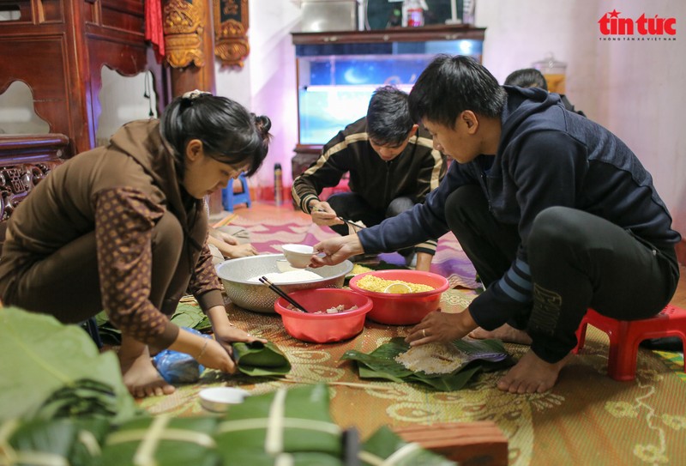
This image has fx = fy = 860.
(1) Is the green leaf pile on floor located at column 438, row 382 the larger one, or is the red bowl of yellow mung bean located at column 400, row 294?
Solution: The green leaf pile on floor
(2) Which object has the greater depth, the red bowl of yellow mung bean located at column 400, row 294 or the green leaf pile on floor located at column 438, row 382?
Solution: The red bowl of yellow mung bean
